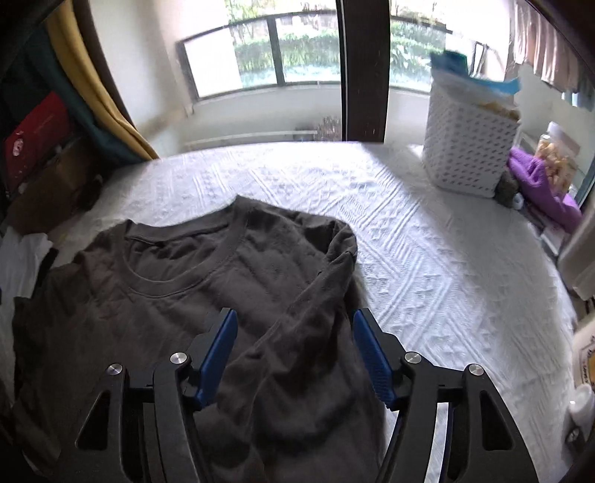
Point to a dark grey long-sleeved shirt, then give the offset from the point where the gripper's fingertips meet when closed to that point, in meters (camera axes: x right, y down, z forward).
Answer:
[179,297], offset (-0.103, 0.001, 0.052)

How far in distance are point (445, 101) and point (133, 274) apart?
14.94 inches

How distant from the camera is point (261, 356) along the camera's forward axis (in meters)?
0.138

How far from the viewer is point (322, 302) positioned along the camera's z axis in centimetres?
14.5

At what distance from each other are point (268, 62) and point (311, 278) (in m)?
1.840

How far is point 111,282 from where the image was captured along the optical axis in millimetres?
198

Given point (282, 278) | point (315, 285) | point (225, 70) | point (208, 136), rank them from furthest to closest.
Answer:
point (208, 136) → point (225, 70) → point (282, 278) → point (315, 285)

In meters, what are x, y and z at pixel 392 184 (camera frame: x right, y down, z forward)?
(0.114, -0.082, 0.240)

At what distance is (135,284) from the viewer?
19.4 cm

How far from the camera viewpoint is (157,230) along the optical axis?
0.235m

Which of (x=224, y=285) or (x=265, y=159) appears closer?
(x=224, y=285)

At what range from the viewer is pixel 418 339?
0.461 feet

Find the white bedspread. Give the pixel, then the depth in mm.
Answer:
(428, 260), 178 mm

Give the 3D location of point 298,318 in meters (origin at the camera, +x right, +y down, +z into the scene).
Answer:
(0.002, 0.041, 0.143)

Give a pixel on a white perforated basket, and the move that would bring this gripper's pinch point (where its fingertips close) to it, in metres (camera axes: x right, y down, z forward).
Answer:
(469, 148), offset (0.187, -0.151, 0.045)

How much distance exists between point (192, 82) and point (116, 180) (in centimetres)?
167.7

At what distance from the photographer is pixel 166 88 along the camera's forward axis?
1.180 m

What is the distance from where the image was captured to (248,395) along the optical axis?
0.129m

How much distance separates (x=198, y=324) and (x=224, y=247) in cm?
7.6

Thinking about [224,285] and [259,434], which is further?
[224,285]
